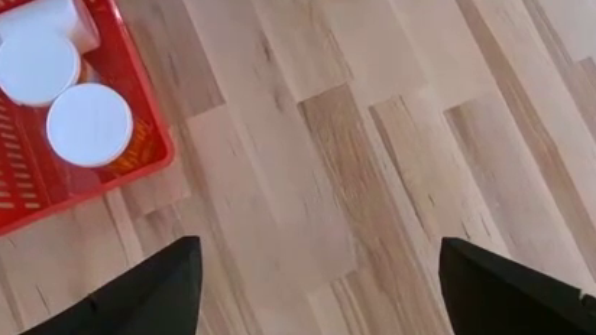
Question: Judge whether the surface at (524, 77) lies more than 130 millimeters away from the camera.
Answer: Yes

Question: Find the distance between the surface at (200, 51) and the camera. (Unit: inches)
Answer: 12.8 inches

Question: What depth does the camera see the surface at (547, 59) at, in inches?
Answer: 13.1 inches

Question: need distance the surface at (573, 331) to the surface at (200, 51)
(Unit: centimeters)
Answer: 30.0 centimeters

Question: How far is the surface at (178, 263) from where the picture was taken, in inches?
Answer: 3.5 inches

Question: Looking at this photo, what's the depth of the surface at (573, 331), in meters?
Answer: 0.066 meters

